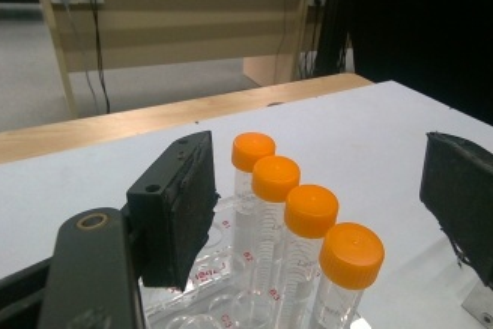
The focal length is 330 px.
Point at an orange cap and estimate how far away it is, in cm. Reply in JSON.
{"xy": [352, 251], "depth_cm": 10.8}
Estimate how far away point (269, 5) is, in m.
1.659
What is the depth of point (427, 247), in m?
0.277
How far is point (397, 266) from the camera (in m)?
0.256
